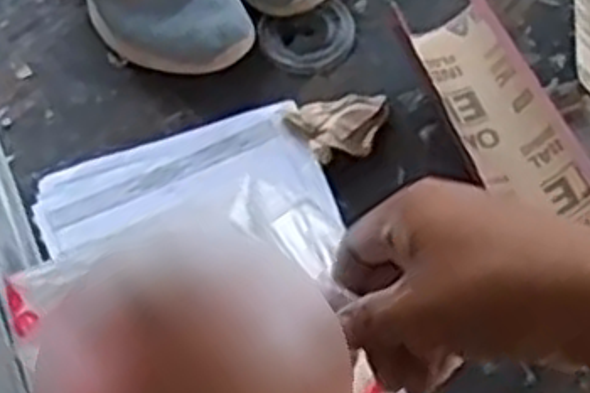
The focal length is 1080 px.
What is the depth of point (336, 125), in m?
0.845
